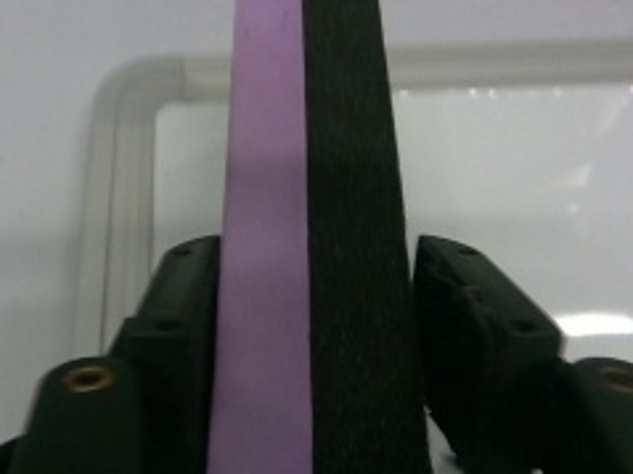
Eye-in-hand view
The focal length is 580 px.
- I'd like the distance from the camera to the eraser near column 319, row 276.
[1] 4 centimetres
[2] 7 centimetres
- [2] 7 centimetres
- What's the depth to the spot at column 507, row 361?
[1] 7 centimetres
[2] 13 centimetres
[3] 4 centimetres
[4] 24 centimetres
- [1] 7 centimetres
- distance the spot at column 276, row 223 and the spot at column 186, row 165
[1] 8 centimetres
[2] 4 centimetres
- [1] 8 centimetres
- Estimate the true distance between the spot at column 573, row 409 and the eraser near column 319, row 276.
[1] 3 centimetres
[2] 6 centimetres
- [1] 3 centimetres
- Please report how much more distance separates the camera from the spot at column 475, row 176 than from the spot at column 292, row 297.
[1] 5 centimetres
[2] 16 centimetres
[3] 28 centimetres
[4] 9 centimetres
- [4] 9 centimetres
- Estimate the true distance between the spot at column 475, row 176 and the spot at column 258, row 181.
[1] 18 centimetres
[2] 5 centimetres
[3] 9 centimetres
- [3] 9 centimetres
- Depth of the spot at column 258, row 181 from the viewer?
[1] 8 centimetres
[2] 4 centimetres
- [1] 8 centimetres
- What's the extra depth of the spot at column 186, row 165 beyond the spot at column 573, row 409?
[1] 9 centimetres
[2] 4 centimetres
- [1] 9 centimetres
